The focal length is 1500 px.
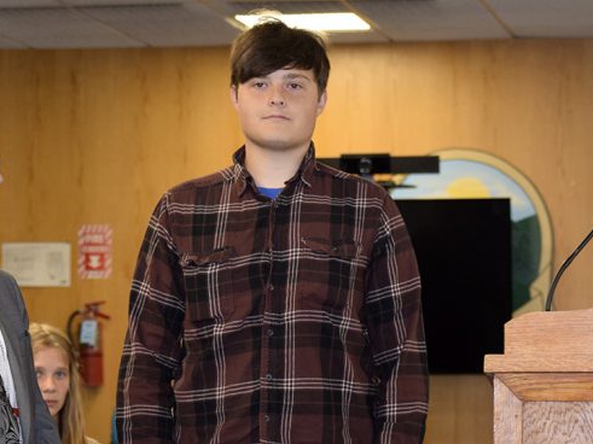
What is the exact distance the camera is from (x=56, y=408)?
416 centimetres

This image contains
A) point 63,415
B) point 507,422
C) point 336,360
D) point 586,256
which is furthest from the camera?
point 586,256

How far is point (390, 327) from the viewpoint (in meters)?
2.59

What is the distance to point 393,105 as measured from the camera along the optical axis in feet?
27.6

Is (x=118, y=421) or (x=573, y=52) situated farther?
(x=573, y=52)

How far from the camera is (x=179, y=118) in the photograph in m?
8.69

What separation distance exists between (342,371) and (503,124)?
591cm

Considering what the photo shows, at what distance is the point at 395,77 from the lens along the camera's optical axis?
27.7 feet

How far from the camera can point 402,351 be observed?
2.57m

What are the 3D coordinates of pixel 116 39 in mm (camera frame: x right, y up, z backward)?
(-1009, 1027, -8476)

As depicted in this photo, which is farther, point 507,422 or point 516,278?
point 516,278

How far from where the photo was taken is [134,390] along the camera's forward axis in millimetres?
2534

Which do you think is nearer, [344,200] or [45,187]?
[344,200]

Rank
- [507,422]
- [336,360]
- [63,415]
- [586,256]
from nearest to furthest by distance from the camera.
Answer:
[507,422]
[336,360]
[63,415]
[586,256]

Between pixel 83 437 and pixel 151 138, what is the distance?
469cm

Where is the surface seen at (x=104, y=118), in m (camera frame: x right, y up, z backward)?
(-1.12, 0.60, -8.80)

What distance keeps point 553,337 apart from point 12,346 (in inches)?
58.5

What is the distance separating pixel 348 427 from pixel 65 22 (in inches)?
226

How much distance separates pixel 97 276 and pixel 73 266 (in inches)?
6.6

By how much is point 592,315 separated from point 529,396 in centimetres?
12

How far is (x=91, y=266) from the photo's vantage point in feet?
28.5

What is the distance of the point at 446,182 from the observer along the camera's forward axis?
8.25m

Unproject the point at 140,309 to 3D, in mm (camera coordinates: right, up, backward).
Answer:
(-267, -150, -2584)
